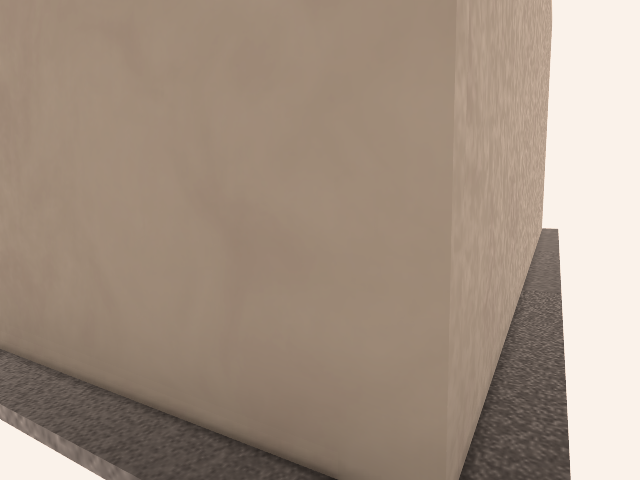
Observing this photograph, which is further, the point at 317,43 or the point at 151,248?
the point at 151,248

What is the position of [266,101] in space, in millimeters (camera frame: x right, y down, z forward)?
(-109, -282, 822)

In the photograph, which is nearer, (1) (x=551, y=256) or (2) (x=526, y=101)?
(2) (x=526, y=101)

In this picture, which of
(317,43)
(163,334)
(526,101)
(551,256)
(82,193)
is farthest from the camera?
(551,256)

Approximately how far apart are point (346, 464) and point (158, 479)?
0.397 metres

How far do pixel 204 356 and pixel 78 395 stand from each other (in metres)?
0.516

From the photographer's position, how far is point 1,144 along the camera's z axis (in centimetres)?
139.8

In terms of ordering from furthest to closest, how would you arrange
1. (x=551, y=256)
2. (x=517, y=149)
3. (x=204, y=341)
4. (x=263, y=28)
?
(x=551, y=256), (x=517, y=149), (x=204, y=341), (x=263, y=28)

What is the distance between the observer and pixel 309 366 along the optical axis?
33.18 inches

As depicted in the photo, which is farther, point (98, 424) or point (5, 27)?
point (5, 27)

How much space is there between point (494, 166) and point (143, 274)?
0.989 meters

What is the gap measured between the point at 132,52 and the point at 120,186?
342 millimetres

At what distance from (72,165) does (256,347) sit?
80.3cm

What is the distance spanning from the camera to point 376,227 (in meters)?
0.732

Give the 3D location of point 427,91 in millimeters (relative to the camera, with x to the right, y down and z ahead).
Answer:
(176, -243, 660)

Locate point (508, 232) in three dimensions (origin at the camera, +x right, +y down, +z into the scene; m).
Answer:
(0.704, -0.028, 1.506)

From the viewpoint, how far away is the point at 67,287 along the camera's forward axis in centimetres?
128.7

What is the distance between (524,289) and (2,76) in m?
2.622

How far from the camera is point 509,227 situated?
153.1 cm

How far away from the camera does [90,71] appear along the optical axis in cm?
110.2

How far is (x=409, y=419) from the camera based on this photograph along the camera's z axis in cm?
74.2

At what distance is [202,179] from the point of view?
0.936 meters

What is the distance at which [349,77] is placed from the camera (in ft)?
2.380
